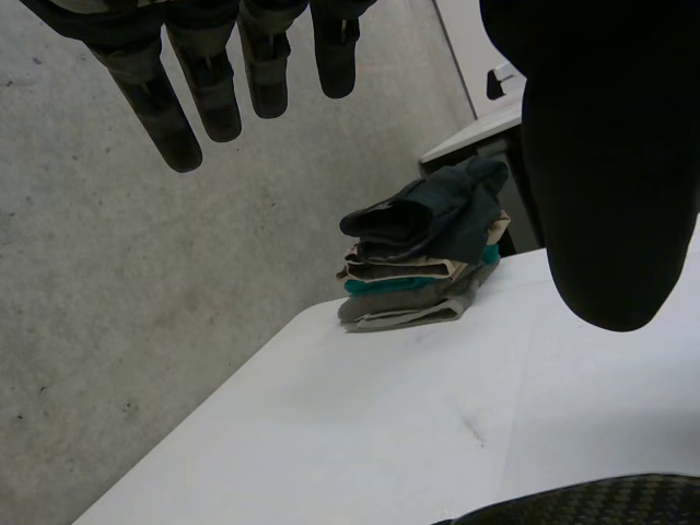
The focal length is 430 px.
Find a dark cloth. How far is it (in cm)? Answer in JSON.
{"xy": [441, 216], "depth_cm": 55.9}
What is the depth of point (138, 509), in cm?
51.2
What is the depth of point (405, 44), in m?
1.939
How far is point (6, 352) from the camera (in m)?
0.538
